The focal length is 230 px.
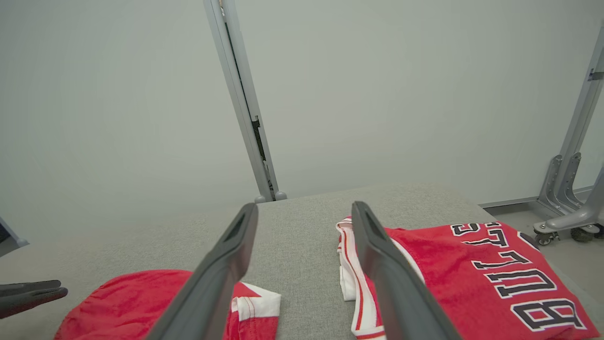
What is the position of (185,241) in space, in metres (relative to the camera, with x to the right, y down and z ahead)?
(-0.201, 0.090, 0.404)

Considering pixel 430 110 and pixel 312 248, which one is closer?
pixel 312 248

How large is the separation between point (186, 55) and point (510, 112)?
0.93m

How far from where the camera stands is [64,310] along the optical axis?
303 mm

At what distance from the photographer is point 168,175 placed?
742mm

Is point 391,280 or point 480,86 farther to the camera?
point 480,86

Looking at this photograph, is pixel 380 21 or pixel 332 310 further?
pixel 380 21

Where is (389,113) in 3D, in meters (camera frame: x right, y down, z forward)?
(0.260, -0.224, 0.677)

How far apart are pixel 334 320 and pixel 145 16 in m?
0.77

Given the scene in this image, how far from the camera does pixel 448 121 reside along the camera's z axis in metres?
0.68

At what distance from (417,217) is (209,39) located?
635 millimetres

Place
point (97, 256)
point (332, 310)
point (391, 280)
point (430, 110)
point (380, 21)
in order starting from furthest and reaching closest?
point (430, 110) > point (380, 21) > point (97, 256) > point (332, 310) > point (391, 280)

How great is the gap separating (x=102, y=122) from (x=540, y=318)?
3.160ft

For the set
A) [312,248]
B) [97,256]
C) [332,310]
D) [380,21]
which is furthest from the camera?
[380,21]

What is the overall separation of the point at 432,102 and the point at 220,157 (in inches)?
25.76

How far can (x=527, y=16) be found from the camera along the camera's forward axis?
0.55 metres

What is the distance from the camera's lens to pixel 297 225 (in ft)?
1.28

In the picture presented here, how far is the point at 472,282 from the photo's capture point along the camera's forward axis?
0.724ft

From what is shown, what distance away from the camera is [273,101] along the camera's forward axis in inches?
26.14

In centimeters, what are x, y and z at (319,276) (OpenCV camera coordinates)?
(2.3, 10.7, 28.5)

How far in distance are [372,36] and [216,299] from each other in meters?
0.70

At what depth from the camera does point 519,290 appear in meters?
0.21

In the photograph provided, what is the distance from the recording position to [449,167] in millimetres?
754
